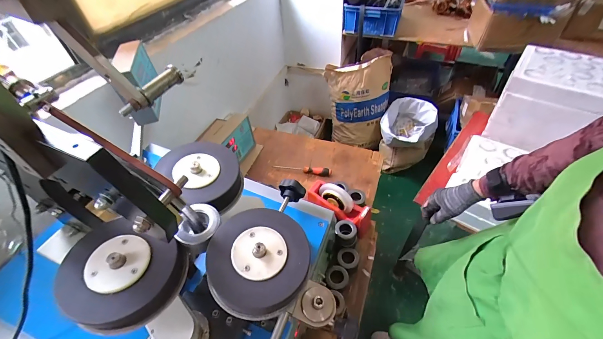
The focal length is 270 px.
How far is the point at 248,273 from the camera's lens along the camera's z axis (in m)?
0.331

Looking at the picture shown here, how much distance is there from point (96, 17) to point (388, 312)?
1.655 m

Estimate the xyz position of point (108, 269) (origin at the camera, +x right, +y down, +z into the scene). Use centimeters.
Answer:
(-23.2, 12.0, 32.2)

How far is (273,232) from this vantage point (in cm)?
37.0

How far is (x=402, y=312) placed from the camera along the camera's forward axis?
3.973ft

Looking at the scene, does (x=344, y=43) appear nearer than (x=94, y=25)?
No

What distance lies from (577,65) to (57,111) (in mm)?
1202

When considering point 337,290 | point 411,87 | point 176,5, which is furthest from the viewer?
point 411,87

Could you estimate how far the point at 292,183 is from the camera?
2.009 feet

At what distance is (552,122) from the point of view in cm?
80.1

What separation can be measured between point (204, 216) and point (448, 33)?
176.1 cm

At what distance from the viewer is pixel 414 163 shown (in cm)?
174.8

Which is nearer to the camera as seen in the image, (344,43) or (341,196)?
(341,196)

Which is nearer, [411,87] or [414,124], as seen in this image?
[414,124]

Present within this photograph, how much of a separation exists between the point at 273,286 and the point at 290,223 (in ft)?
0.306

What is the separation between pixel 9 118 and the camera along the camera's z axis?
0.230m

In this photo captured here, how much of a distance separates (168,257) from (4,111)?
0.212m

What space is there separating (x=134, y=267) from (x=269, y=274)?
0.538 ft

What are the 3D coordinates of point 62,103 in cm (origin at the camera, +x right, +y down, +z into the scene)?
(-63.6, -17.5, 71.6)

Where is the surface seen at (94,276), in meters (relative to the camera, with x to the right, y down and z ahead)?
(-0.244, 0.126, 0.317)

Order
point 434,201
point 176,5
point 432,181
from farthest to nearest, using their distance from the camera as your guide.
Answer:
point 176,5 > point 432,181 > point 434,201

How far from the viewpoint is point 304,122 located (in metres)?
1.830

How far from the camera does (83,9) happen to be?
788mm
